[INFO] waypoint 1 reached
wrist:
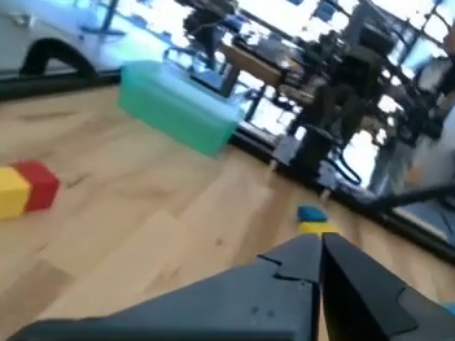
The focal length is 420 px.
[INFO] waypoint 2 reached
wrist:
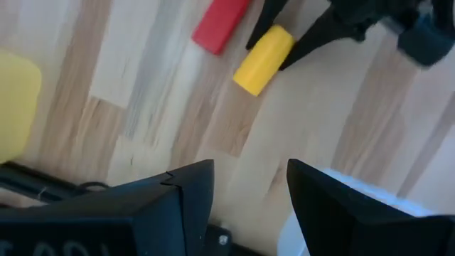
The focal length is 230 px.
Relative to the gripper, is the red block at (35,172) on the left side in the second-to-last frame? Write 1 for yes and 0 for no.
1

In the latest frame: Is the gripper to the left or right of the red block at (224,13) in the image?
right

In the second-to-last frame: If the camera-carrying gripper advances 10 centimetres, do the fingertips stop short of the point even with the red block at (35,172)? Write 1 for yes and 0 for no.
1

